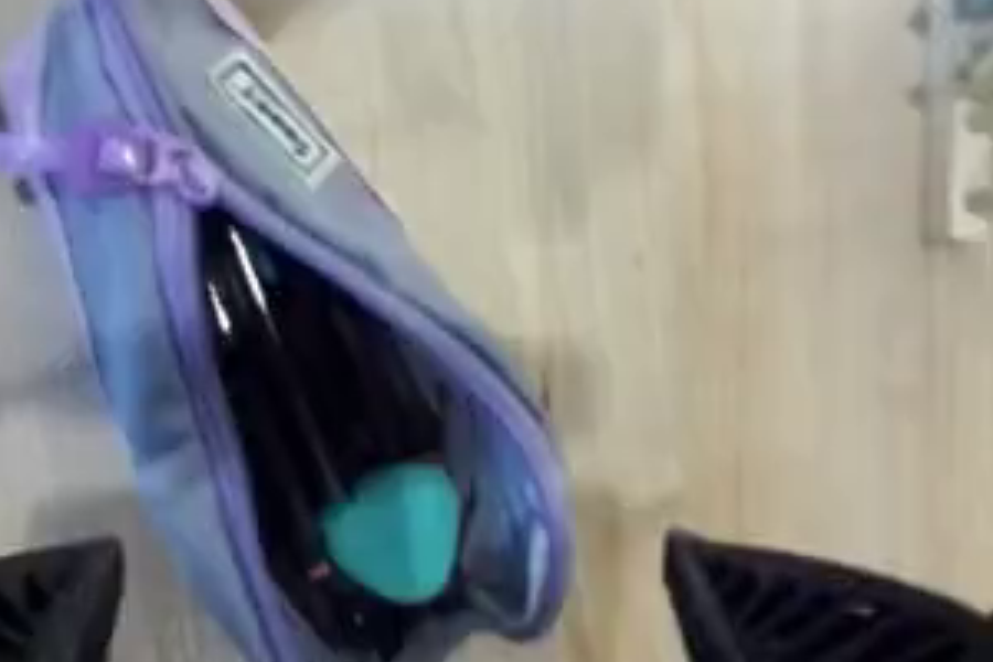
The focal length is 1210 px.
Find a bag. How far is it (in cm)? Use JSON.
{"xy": [160, 130], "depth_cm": 28.4}
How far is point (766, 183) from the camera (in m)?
0.396
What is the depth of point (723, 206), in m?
0.395
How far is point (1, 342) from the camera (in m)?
0.369
